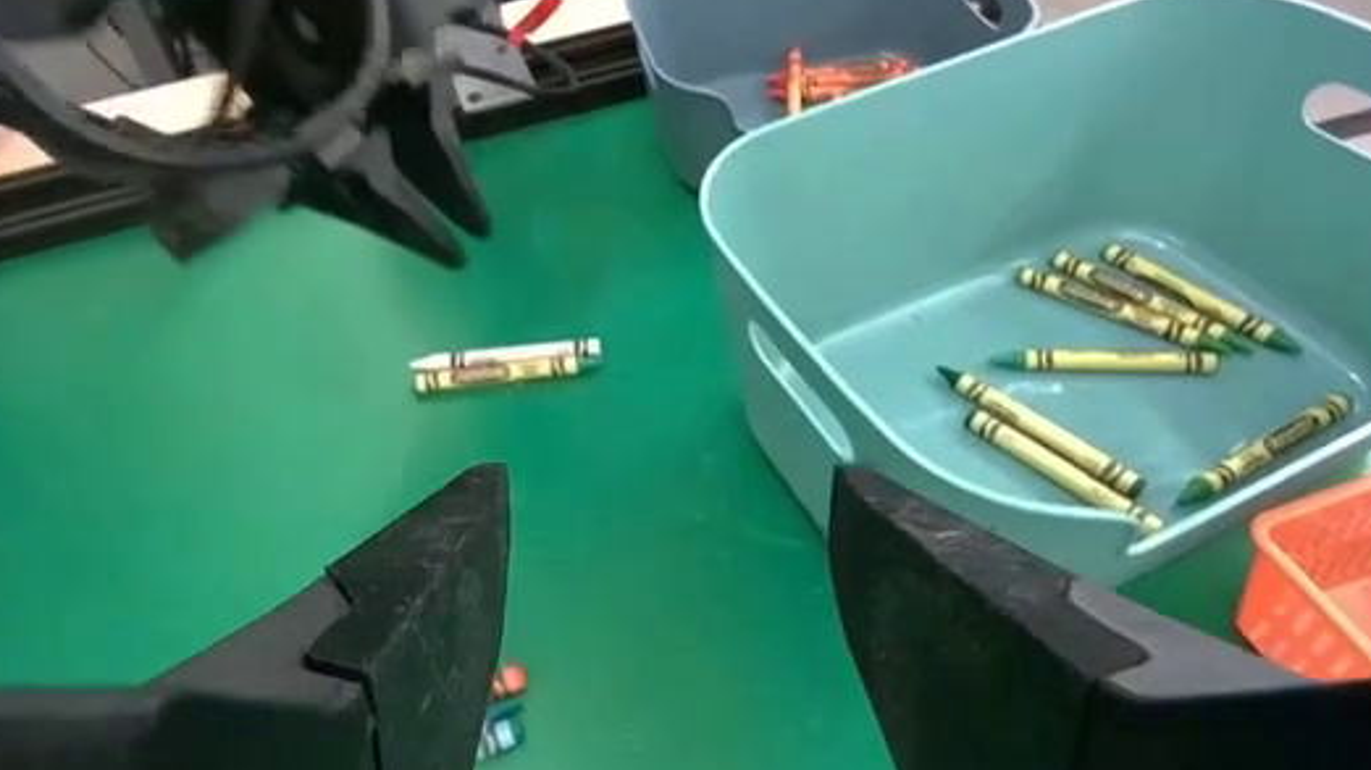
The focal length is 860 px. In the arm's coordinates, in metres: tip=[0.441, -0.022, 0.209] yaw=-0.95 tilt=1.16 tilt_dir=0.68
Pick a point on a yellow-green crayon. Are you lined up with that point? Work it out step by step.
Yellow-green crayon: at (1314, 416)
Where the gripper would land if lowered vertically: below the image
Gap right in the image ≈ 0.249 m
Gap up in the image ≈ 0.162 m
Image right, in the arm's axes = (cos(yaw), sin(yaw)) = (cos(-0.95), sin(-0.95)) = (0.582, -0.813)
Image up, in the arm's axes = (-sin(yaw), cos(yaw)) = (0.813, 0.582)
Move = gap right × image right + gap up × image up = 0.249 × (0.582, -0.813) + 0.162 × (0.813, 0.582) = (0.277, -0.108) m
Target = tip + move = (0.441, -0.022) + (0.277, -0.108) = (0.718, -0.130) m
Length of the move = √(0.277² + (-0.108)²) = 0.297 m
Lined up (within 0.02 m)? 0.297 ≥ 0.02, so no
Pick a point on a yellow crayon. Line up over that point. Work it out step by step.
Yellow crayon: at (988, 427)
Where the gripper would land if lowered vertically: below the image
Gap right in the image ≈ 0.122 m
Gap up in the image ≈ 0.169 m
Image right, in the arm's axes = (cos(yaw), sin(yaw)) = (cos(-0.95), sin(-0.95)) = (0.582, -0.813)
Image up, in the arm's axes = (-sin(yaw), cos(yaw)) = (0.813, 0.582)
Move = gap right × image right + gap up × image up = 0.122 × (0.582, -0.813) + 0.169 × (0.813, 0.582) = (0.208, -0.001) m
Target = tip + move = (0.441, -0.022) + (0.208, -0.001) = (0.649, -0.023) m
Length of the move = √(0.208² + (-0.001)²) = 0.208 m
Lined up before moving (within 0.02 m)? 0.208 ≥ 0.02, so no
